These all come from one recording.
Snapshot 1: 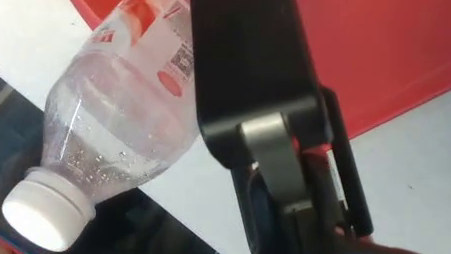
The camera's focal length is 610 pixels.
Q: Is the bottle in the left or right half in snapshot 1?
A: left
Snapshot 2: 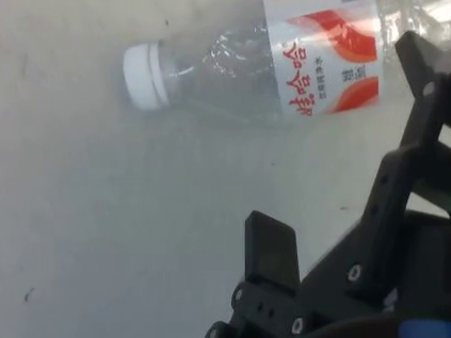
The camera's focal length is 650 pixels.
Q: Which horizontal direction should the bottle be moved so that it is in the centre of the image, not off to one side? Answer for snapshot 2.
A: left
